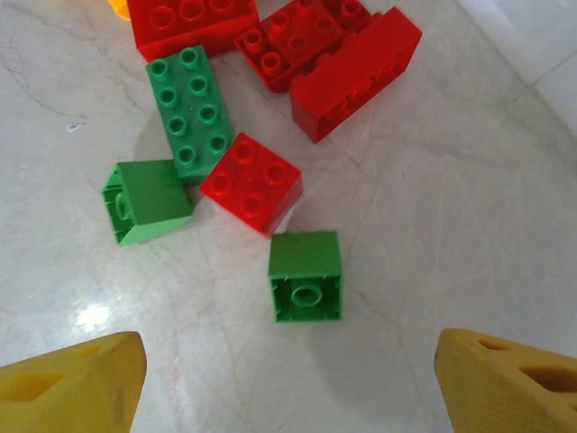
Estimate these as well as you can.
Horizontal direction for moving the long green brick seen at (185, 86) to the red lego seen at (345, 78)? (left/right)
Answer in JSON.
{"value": "right"}

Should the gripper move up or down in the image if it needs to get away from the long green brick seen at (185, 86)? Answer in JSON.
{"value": "down"}

